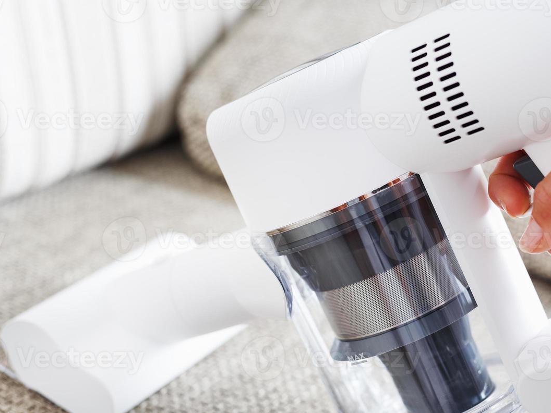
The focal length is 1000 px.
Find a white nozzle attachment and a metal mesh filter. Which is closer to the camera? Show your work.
White nozzle attachment: pixel (136, 326), depth ≈ 56.9 cm
Metal mesh filter: pixel (395, 294), depth ≈ 46.9 cm
Depths: 46.9 < 56.9
Answer: metal mesh filter
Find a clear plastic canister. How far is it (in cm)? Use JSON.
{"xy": [393, 324], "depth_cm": 47.4}
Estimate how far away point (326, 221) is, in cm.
45.8
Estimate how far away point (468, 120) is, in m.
0.418
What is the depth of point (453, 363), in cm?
48.9
